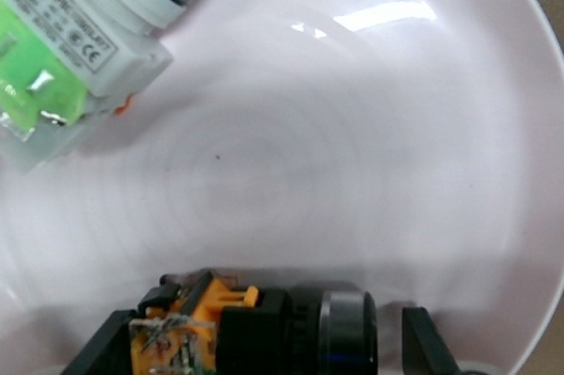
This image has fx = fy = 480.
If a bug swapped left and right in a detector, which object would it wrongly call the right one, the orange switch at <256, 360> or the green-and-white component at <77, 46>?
the green-and-white component
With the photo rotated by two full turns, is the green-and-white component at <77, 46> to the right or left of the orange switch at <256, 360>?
left
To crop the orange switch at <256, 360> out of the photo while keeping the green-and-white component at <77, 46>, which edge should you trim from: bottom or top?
bottom
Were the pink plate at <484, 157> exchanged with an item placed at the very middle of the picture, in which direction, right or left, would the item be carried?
right
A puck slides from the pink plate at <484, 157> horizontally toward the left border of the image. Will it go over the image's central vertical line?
yes
